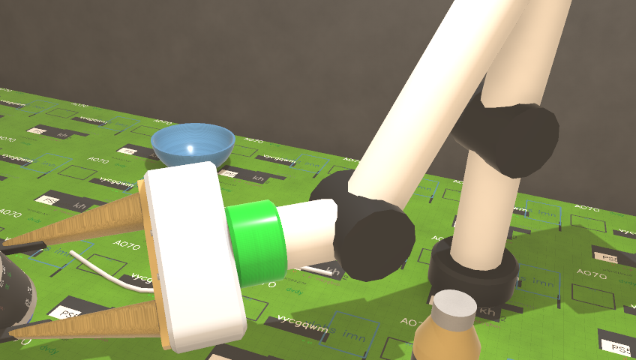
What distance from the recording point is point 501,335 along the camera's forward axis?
1.871 feet

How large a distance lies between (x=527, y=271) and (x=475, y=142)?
19.8 cm

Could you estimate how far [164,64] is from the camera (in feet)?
3.232

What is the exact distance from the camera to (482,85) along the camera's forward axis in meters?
0.566

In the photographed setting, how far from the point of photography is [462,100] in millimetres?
478

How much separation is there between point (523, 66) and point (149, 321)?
35.9 centimetres

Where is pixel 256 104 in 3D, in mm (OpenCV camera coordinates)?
(-96, -118, 958)

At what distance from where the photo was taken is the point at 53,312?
1.850ft

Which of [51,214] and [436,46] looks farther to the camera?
[51,214]

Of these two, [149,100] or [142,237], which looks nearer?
[142,237]

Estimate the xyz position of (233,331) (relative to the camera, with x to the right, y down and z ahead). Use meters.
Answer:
(-0.061, 0.109, 0.444)

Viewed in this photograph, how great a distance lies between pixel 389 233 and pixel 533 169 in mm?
159

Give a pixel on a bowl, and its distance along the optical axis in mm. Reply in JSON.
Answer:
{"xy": [193, 144], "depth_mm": 876}

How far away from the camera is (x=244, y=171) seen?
0.843 metres

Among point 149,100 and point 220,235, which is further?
point 149,100

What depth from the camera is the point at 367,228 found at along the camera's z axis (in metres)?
0.473

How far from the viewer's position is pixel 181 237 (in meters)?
0.458

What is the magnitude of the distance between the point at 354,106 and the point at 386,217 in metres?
0.448
